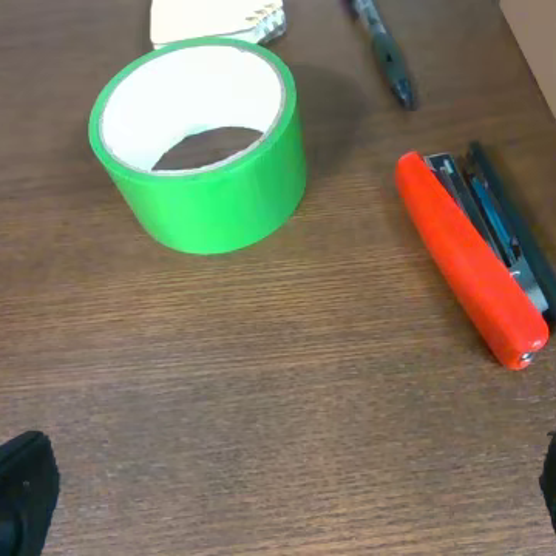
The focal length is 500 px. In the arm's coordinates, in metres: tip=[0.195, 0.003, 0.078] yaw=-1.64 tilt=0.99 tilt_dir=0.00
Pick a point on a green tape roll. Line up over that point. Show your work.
Green tape roll: at (210, 84)
Where the gripper would land: (331, 508)
Offset right in the picture ≈ -0.055 m
Offset up in the picture ≈ 0.189 m
Picture right, in the arm's axes = (cos(yaw), sin(yaw)) = (cos(-1.64), sin(-1.64)) = (-0.069, -0.998)
Picture up, in the arm's axes = (-sin(yaw), cos(yaw)) = (0.998, -0.069)
Move = offset right × picture right + offset up × picture up = -0.055 × (-0.069, -0.998) + 0.189 × (0.998, -0.069) = (0.192, 0.042) m
New position = tip + move = (0.195, 0.003) + (0.192, 0.042) = (0.387, 0.045) m
Length of the move = √(0.192² + 0.042²) = 0.197 m
Lined up already (within 0.02 m)? 0.197 ≥ 0.02, so no
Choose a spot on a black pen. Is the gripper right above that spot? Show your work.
Black pen: at (403, 98)
Where the gripper would land: (331, 508)
Offset right in the picture ≈ 0.041 m
Offset up in the picture ≈ 0.197 m
Picture right, in the arm's axes = (cos(yaw), sin(yaw)) = (cos(-1.64), sin(-1.64)) = (-0.069, -0.998)
Picture up, in the arm's axes = (-sin(yaw), cos(yaw)) = (0.998, -0.069)
Move = offset right × picture right + offset up × picture up = 0.041 × (-0.069, -0.998) + 0.197 × (0.998, -0.069) = (0.194, -0.055) m
New position = tip + move = (0.195, 0.003) + (0.194, -0.055) = (0.389, -0.052) m
Length of the move = √(0.194² + (-0.055)²) = 0.202 m
Lined up (within 0.02 m)? 0.202 ≥ 0.02, so no
